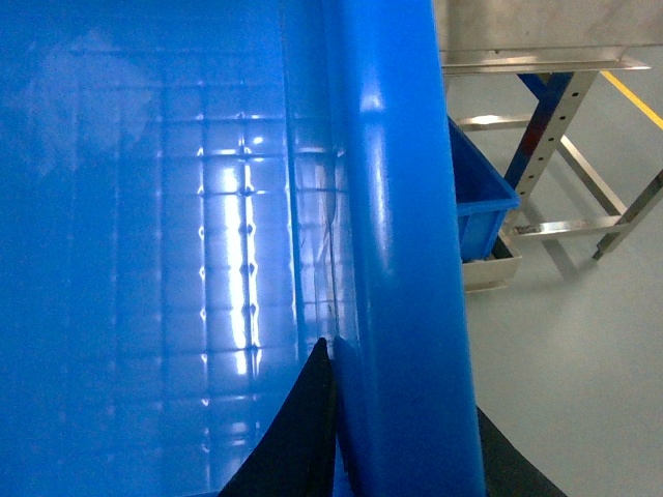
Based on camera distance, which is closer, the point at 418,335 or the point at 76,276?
the point at 418,335

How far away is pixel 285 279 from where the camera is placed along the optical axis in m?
0.222

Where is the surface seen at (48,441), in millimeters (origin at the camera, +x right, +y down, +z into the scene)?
(-138, 88, 196)

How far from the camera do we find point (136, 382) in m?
0.203

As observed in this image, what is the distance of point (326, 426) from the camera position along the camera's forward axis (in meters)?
0.070

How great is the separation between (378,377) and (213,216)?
0.577 feet

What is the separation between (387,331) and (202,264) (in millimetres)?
171

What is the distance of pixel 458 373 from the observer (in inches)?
2.45

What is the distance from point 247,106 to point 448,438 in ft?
0.714

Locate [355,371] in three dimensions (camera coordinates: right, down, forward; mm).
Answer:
(3, 19, 69)

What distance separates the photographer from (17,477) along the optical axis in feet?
0.634

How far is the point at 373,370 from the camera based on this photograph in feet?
0.206

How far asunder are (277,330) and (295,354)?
1.6 centimetres

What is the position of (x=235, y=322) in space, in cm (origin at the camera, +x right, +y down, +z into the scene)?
(-5.3, 3.4, 21.5)

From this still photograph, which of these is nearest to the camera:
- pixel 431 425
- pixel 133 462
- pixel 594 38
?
pixel 431 425

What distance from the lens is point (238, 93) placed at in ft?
0.773

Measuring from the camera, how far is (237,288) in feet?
0.713

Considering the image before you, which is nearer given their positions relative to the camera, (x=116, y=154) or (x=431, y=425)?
(x=431, y=425)

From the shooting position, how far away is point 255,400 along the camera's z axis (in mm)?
207

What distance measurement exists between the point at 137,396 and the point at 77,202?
0.349ft

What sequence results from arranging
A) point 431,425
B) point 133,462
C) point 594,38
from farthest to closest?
1. point 594,38
2. point 133,462
3. point 431,425

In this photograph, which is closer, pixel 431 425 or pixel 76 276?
pixel 431 425

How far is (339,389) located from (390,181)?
41mm
